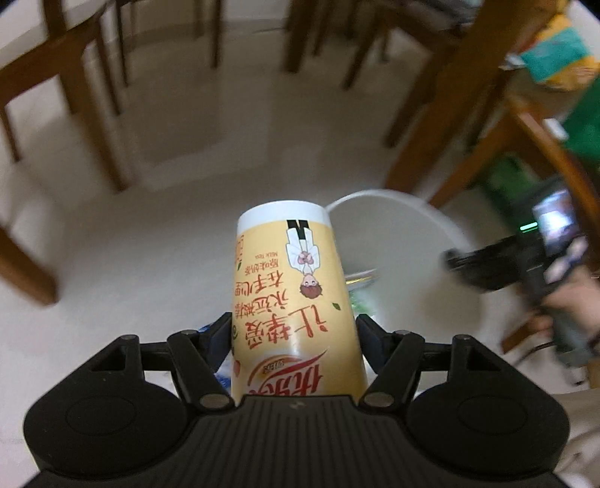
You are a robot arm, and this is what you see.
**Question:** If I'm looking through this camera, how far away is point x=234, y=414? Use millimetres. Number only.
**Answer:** 55

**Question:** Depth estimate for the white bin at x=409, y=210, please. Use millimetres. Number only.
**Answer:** 332

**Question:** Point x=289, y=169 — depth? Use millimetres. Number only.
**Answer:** 663

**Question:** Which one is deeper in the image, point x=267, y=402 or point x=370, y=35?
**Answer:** point x=370, y=35

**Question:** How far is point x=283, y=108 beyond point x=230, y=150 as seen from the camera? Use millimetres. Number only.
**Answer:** 119

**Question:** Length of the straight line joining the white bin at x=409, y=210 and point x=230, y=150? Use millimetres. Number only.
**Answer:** 499

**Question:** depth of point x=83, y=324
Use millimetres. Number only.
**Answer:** 412

